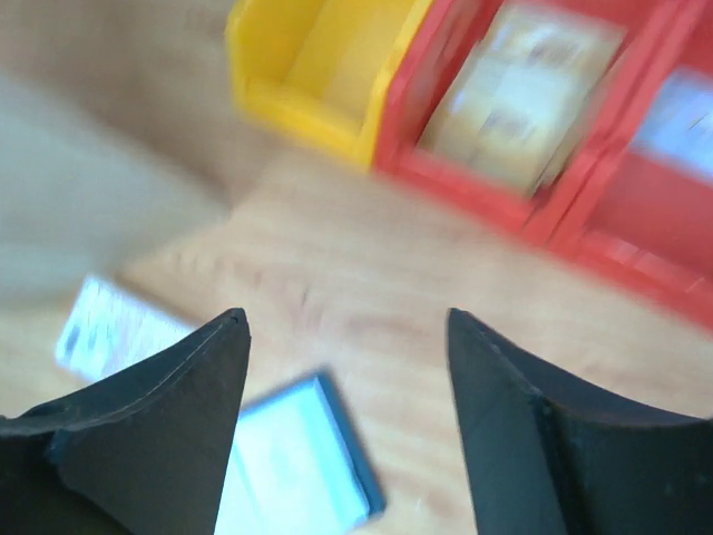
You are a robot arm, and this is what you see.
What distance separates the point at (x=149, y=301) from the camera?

0.380 meters or so.

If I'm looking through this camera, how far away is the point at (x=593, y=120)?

Close to 0.251 meters.

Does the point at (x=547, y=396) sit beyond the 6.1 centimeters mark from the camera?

Yep

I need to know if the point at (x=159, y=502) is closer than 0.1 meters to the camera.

Yep

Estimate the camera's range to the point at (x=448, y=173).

Looks like 0.297 meters.

